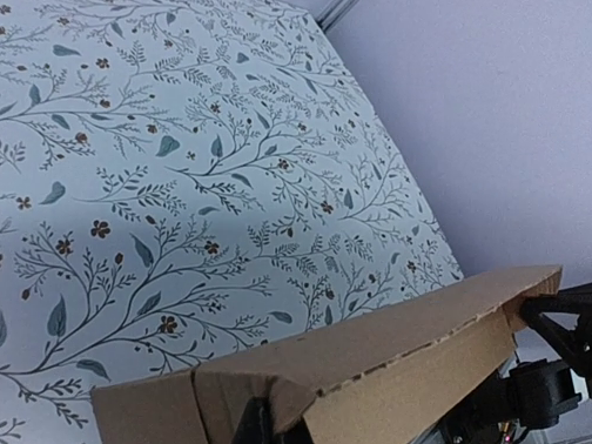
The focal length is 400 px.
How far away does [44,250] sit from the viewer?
0.26 metres

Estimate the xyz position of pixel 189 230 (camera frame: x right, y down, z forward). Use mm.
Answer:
(-97, 8, 358)

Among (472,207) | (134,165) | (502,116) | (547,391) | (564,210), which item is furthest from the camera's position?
(472,207)

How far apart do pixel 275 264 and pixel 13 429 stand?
0.28m

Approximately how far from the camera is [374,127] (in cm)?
68.1

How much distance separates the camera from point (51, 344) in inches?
9.37

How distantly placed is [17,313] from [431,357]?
27.0 centimetres

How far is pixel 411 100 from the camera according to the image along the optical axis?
2.399 feet

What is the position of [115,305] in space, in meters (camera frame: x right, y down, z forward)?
(-0.138, 0.066, 0.283)

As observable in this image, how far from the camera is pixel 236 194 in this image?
0.41 m

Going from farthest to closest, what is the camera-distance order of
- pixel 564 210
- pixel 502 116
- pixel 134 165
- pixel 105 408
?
pixel 502 116 → pixel 564 210 → pixel 134 165 → pixel 105 408

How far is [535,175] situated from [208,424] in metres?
0.66

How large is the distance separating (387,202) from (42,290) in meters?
0.47

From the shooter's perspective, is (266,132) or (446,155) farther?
(446,155)

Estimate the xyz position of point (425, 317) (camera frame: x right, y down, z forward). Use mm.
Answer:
(52, 38, 151)

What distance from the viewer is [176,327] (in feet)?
1.01

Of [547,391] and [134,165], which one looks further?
[547,391]

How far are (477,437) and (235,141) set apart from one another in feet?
1.62

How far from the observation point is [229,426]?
99 mm

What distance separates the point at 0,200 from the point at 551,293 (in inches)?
16.77

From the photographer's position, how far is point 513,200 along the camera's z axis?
0.62m

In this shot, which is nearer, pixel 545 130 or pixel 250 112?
pixel 250 112

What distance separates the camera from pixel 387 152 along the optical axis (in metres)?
0.67
